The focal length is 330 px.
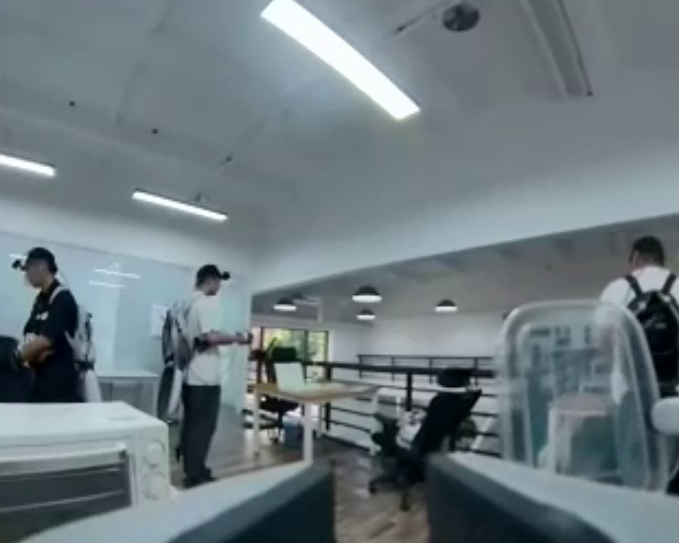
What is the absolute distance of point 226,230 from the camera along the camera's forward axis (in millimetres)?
5478

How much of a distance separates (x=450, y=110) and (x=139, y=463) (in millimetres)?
3622

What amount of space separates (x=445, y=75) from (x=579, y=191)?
1.56 meters

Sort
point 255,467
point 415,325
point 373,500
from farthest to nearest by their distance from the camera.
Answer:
point 415,325, point 255,467, point 373,500

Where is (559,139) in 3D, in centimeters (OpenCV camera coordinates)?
(190.1, -120.5, 246.1)

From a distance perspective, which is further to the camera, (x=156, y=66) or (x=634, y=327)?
(x=156, y=66)

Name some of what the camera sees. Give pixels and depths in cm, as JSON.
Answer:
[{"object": "raised lid", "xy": [585, 393], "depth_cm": 19.3}]

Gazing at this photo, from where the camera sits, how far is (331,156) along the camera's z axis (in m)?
4.35

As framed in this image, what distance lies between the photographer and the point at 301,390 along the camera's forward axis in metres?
2.98

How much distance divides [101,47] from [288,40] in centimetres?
180.0

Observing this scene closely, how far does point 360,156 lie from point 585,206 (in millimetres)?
2805

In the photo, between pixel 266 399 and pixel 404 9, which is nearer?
pixel 404 9

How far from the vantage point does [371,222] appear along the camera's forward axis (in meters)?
3.91

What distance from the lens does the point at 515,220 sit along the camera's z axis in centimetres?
263.7

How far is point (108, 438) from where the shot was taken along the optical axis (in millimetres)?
480

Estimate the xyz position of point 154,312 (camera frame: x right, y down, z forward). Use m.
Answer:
(-2.696, 0.556, 4.516)

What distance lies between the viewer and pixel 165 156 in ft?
13.82

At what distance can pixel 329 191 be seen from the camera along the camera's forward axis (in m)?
4.59
